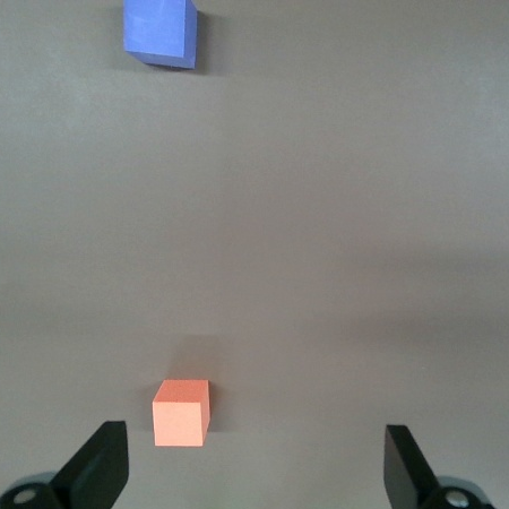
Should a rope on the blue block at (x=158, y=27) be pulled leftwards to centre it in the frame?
No

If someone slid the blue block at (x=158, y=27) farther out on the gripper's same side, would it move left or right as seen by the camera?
Left

